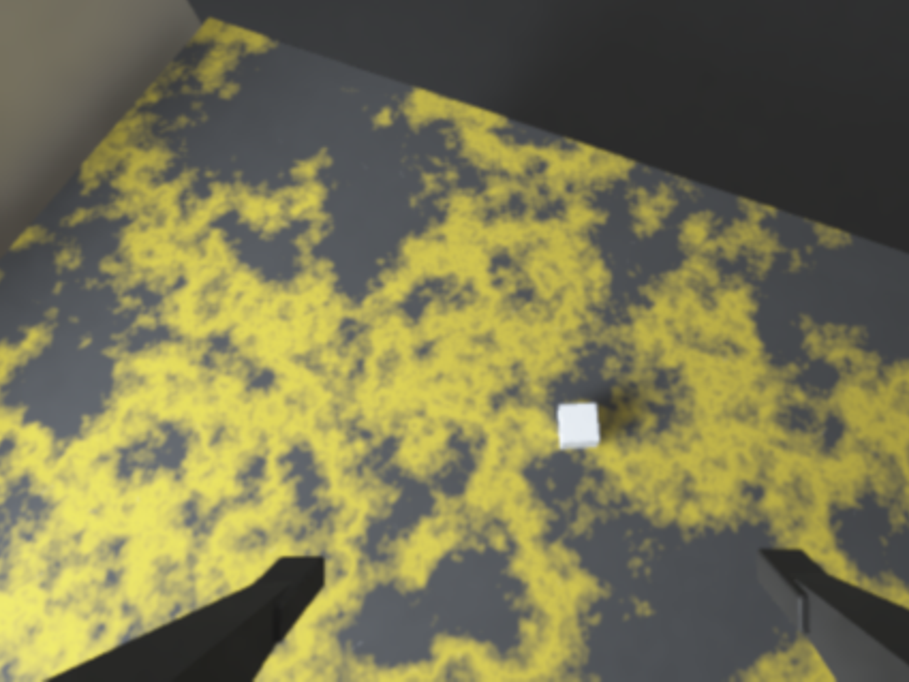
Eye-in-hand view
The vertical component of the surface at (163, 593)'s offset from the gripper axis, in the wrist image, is 12.5 cm down.
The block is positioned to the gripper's right.
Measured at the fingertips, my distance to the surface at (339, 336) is 37.5 cm.
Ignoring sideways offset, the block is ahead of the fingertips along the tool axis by 29.0 cm.
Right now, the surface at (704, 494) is 32.7 cm from the gripper tips.
